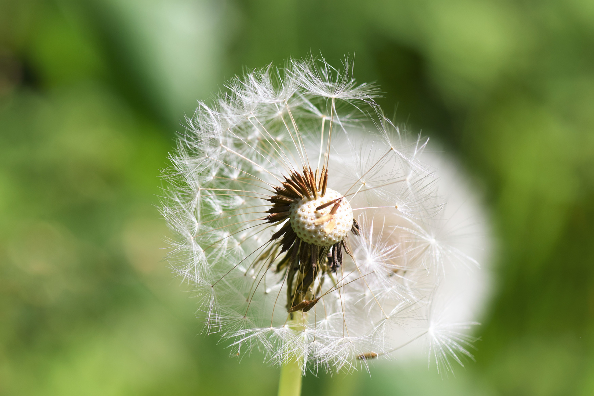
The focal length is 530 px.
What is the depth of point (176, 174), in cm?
8.0
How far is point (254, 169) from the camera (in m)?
0.089
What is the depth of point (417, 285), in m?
0.082
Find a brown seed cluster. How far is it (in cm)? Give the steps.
Location: (300, 250)
Opposite edges: (303, 167), (307, 310)
Apparent span = sqrt((307 - 303)**2 + (310 - 167)**2) = 143 px
Actual span ~ 1.9 cm
Distance from the camera = focal length * actual span / apparent span = 530 * 1.9 / 143 = 7.0 cm
